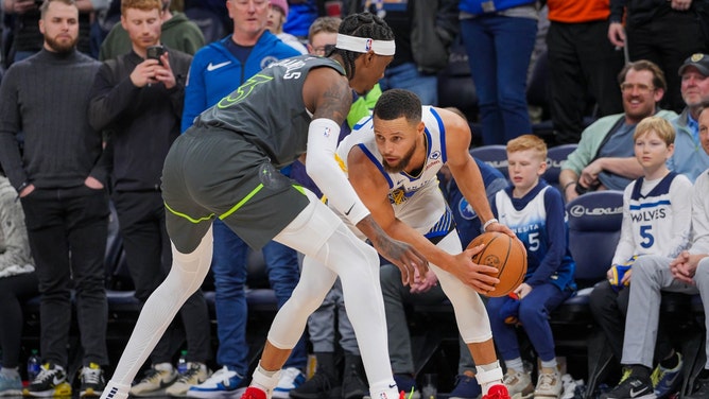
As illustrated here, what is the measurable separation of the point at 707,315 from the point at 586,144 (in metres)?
3.43

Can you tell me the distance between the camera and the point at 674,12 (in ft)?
52.9

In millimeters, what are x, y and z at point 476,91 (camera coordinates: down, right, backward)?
(-919, 1037, -18832)

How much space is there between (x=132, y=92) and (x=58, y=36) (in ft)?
3.27

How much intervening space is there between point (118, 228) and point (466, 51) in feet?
10.8

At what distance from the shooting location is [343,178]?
32.4 ft

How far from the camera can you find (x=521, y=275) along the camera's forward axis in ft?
36.2

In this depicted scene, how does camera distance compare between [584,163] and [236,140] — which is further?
[584,163]

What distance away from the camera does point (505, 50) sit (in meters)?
16.8

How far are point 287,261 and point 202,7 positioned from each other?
6.38 metres

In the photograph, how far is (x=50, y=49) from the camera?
15.7 m

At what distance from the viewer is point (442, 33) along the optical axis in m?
17.2

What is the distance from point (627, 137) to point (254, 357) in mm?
3029

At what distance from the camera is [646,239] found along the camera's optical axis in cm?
1352

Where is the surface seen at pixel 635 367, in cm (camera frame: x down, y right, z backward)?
(98, 163, -1280)

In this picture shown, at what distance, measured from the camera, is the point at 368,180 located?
35.9ft

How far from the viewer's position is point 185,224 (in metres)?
10.7

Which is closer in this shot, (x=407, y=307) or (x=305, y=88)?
(x=305, y=88)

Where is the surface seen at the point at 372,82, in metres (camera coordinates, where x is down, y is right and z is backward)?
(-0.58, 0.09, -10.85)

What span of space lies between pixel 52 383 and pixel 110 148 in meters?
1.73

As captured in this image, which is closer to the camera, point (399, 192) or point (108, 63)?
point (399, 192)
